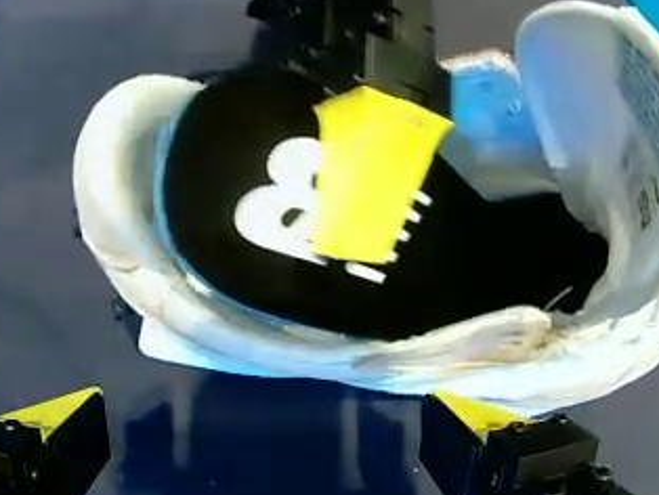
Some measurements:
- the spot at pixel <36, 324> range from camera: 7.2 in.
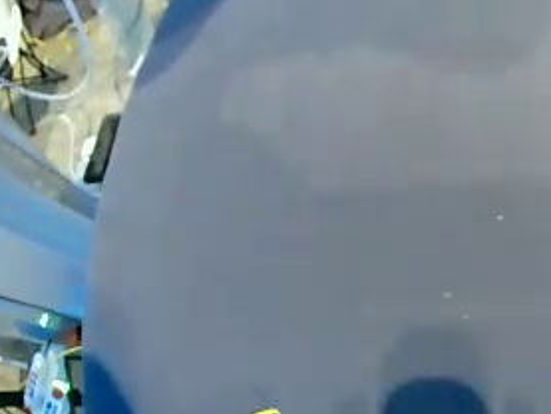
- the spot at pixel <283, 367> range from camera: 10.4 in.
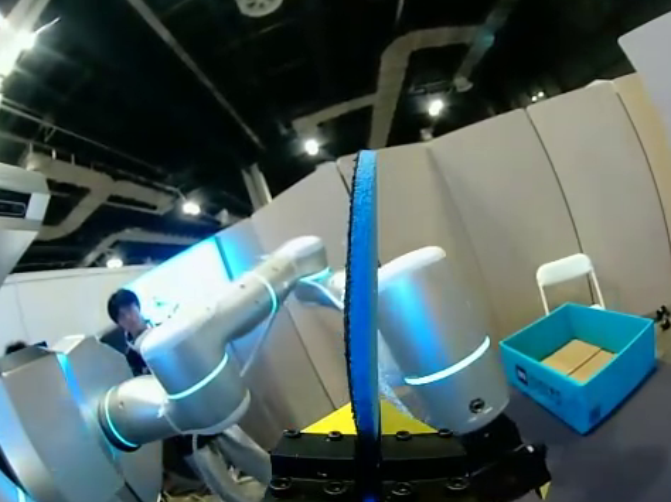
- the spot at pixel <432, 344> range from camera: 9.7 in.
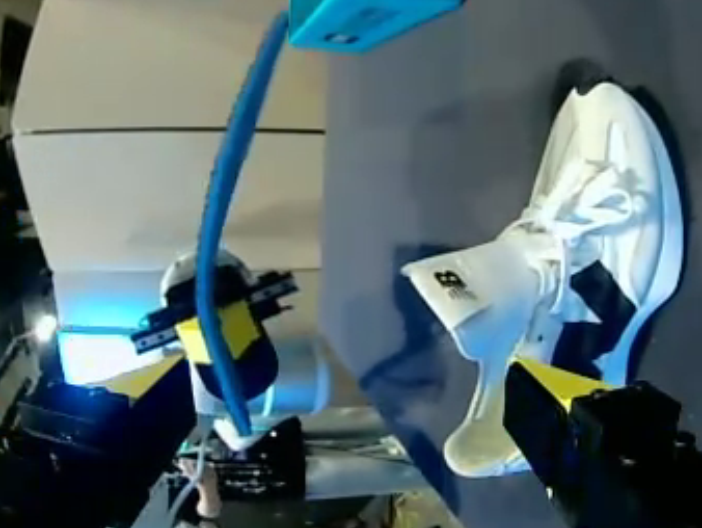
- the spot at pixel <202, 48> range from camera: 61.7 in.
